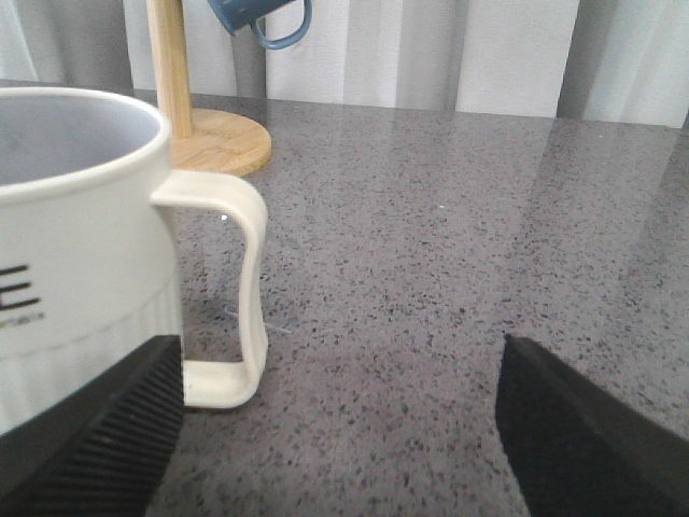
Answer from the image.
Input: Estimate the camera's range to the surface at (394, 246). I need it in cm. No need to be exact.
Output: Estimated at 28 cm.
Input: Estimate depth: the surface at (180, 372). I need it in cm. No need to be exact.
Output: It's roughly 12 cm from the lens.
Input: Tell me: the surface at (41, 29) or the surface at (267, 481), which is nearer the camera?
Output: That would be the surface at (267, 481).
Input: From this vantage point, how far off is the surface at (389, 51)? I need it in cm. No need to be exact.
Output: Looks like 48 cm.
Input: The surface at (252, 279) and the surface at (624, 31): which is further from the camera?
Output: The surface at (624, 31), I'd say.
